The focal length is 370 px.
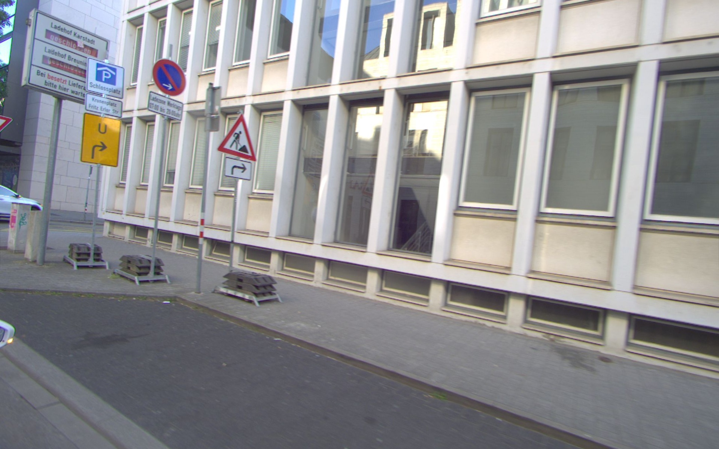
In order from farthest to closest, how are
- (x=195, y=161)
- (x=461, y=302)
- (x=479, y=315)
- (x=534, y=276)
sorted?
(x=195, y=161), (x=461, y=302), (x=479, y=315), (x=534, y=276)

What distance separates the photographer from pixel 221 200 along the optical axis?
31.7 ft

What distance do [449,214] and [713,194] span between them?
3443 mm

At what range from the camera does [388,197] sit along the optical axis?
7079 mm

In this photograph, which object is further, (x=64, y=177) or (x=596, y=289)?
(x=64, y=177)

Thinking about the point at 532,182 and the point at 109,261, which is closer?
the point at 532,182

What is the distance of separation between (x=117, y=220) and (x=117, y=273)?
6346mm

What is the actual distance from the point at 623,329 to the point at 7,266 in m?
10.2

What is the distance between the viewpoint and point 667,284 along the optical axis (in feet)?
16.1

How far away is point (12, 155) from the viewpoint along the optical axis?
25.4 meters

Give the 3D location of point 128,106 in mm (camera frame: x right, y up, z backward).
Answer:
(-7793, 4124, -12376)

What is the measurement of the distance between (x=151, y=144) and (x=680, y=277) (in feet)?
43.6

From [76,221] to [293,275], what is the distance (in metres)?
19.7

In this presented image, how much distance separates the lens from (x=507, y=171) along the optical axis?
613 centimetres

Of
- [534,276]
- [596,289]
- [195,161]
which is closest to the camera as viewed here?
[596,289]

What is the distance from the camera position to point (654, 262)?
500 centimetres

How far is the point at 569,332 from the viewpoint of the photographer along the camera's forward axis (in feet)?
18.0

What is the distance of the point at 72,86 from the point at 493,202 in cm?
776

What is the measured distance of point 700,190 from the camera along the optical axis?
16.0ft

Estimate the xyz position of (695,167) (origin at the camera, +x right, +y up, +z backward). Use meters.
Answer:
(4.47, 0.87, -4.95)

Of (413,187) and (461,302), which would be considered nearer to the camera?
(461,302)

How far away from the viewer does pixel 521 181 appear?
592 cm

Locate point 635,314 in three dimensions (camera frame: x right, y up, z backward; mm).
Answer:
(3610, -1015, -4859)
